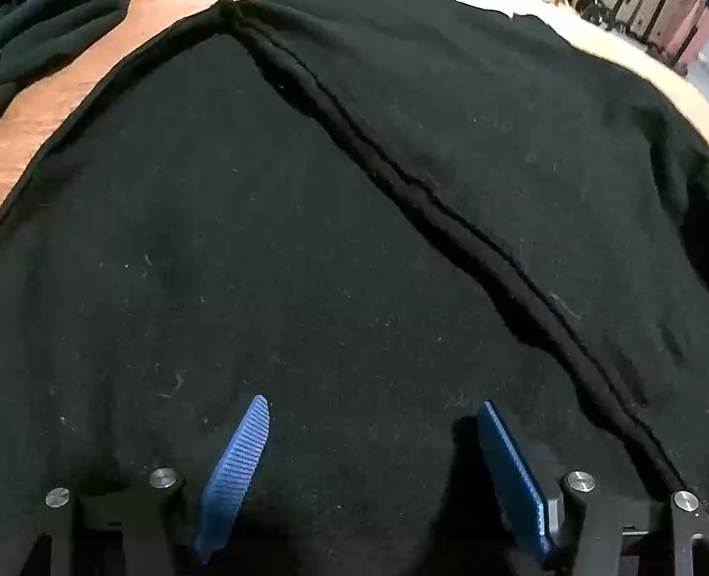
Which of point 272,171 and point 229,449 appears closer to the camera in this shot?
point 229,449

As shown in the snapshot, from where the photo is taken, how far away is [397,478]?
109mm

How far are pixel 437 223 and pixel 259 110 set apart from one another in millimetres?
107

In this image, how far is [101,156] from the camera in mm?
158

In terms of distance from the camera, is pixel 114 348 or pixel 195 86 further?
pixel 195 86

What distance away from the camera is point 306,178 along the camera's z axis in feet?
0.518

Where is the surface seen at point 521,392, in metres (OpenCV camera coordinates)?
(0.060, 0.037, 0.127)

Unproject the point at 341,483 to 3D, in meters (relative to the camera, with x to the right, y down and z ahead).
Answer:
(-0.005, 0.059, 0.107)

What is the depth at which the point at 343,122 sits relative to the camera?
167mm

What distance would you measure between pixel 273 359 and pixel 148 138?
132 mm

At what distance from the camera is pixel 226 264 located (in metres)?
0.138

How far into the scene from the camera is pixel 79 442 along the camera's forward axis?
0.099 metres

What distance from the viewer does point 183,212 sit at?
0.146m

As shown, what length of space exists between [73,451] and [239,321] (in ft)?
0.257

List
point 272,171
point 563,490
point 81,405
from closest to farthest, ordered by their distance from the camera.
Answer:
point 563,490
point 81,405
point 272,171

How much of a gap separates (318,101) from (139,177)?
9.1 cm

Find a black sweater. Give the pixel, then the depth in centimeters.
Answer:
[365,199], 15.5 centimeters

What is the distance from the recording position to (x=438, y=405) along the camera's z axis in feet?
0.404
